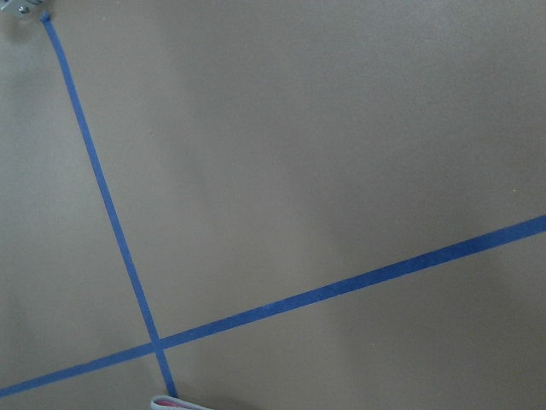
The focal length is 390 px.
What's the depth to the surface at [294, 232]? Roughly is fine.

32cm.

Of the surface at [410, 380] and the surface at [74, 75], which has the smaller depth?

The surface at [410, 380] is closest.

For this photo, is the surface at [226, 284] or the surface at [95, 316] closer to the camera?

The surface at [226, 284].

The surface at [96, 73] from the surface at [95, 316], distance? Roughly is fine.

25cm or so.

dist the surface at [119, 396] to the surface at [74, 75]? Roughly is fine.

They're about 33cm apart.

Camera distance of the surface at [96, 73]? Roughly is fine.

It's roughly 39cm from the lens.

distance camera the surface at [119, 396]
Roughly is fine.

It's roughly 39cm from the lens.

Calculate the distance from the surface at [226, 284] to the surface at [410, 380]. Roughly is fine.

My estimate is 16cm.

